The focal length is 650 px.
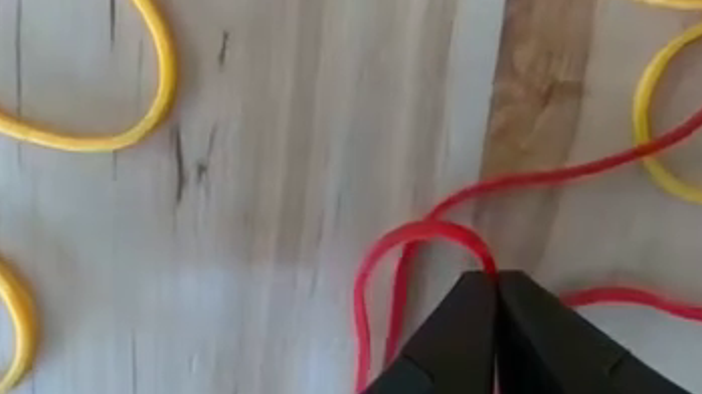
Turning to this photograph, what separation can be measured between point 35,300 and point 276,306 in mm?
41

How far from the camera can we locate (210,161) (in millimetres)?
113

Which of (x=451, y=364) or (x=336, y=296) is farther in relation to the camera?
(x=336, y=296)

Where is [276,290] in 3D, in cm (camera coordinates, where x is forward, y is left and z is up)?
(11.6, 1.2, -1.6)

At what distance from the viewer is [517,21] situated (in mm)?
105

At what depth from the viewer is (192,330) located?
0.12 meters

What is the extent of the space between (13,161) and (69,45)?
0.86 inches

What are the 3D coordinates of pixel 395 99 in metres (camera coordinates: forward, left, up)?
(0.109, -0.008, 0.016)

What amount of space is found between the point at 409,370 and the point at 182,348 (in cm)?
6.2

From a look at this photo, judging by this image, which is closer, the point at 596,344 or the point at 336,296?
the point at 596,344

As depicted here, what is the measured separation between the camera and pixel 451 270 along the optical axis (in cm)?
11.3

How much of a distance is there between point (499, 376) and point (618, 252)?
0.04 meters

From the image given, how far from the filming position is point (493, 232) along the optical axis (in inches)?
4.38

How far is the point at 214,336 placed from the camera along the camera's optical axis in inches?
4.68

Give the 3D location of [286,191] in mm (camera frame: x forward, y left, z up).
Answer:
(113, 10, 1)

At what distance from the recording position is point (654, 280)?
110 mm

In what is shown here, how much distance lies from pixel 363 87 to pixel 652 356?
0.233ft

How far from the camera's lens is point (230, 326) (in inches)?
4.66

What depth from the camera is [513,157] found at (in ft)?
0.36

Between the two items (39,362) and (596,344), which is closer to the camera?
(596,344)

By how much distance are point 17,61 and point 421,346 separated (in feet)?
0.27
